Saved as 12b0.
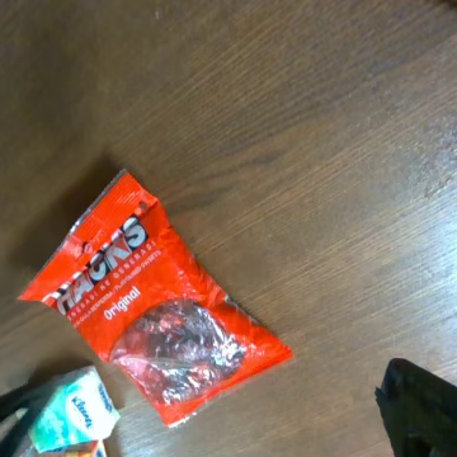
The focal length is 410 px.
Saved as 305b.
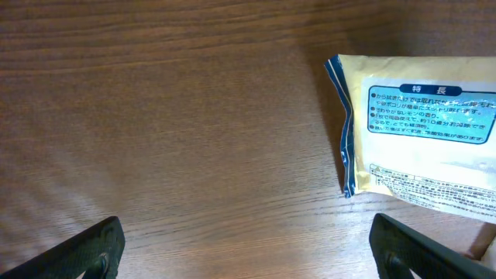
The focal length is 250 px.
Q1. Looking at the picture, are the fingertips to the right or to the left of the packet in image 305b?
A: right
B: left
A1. B: left

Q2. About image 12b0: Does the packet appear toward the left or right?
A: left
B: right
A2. A: left

